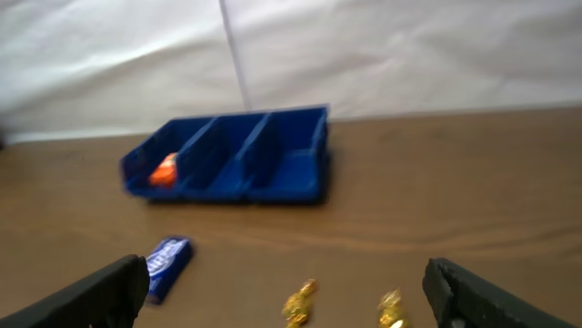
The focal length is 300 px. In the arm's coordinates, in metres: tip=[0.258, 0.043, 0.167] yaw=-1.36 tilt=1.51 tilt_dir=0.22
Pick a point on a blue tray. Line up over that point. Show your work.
Blue tray: at (251, 158)
Going straight down, the gripper lands: below the image
Offset right in the image: about -0.077 m
Offset up in the image: about 0.270 m
Image right, in the arm's axes = (cos(yaw), sin(yaw)) = (cos(-1.36), sin(-1.36)) = (0.209, -0.978)
Image up, in the arm's axes = (-sin(yaw), cos(yaw)) = (0.978, 0.209)
Move = offset right * image right + offset up * image up = -0.077 * (0.209, -0.978) + 0.270 * (0.978, 0.209) = (0.248, 0.132) m
New position = tip + move = (0.258, 0.043) + (0.248, 0.132) = (0.506, 0.175) m
Length of the move = sqrt(0.248^2 + 0.132^2) = 0.281 m
Already lined up (within 0.02 m)? 0.281 >= 0.02, so no
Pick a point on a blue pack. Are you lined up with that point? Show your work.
Blue pack: at (168, 259)
Going straight down, the gripper lands: below the image
Offset right in the image: about -0.164 m
Offset up in the image: about 0.149 m
Image right, in the arm's axes = (cos(yaw), sin(yaw)) = (cos(-1.36), sin(-1.36)) = (0.209, -0.978)
Image up, in the arm's axes = (-sin(yaw), cos(yaw)) = (0.978, 0.209)
Move = offset right * image right + offset up * image up = -0.164 * (0.209, -0.978) + 0.149 * (0.978, 0.209) = (0.111, 0.192) m
New position = tip + move = (0.258, 0.043) + (0.111, 0.192) = (0.369, 0.235) m
Length of the move = sqrt(0.111^2 + 0.192^2) = 0.222 m
Lined up (within 0.02 m)? 0.222 >= 0.02, so no
